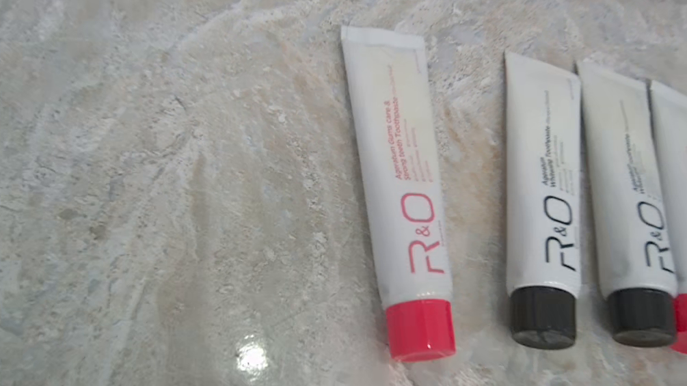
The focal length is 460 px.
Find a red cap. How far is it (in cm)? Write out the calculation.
Location: (420, 324)
Opposite edges: (388, 334), (451, 326)
Apparent span = sqrt((451 - 388)^2 + (334 - 326)^2) = 64 px
Real span ≈ 2.5 cm
Distance from the camera = focal length * real span / apparent span = 460 * 2.5 / 64 = 18.0 cm
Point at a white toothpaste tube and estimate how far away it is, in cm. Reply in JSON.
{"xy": [543, 91], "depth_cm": 26.0}
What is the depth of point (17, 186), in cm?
18.3
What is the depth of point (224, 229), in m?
0.20
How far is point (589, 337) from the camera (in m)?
0.23
